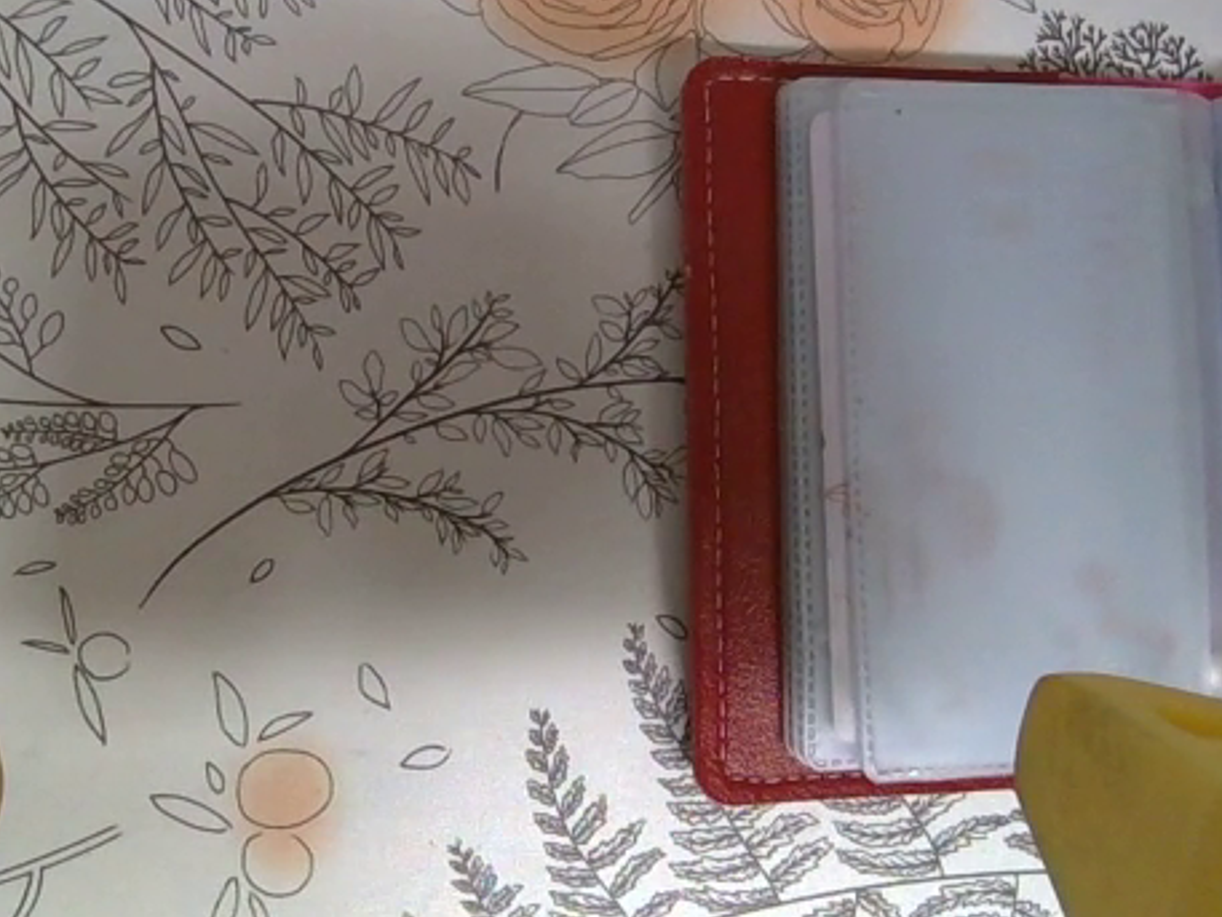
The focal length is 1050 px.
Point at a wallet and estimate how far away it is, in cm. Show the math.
Position in the image: (1012, 332)
Opposite edges: (1010, 73), (1010, 763)
Size in pixels = 763 - 73 = 690 px
Real size ≈ 9.7 cm
Depth = focal length × real size / size in pixels = 1050 × 9.7 / 690 = 14.8 cm
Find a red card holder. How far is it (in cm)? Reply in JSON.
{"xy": [744, 765], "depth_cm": 14.3}
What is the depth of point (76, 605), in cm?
14.0
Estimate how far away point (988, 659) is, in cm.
14.2
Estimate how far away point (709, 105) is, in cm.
15.0
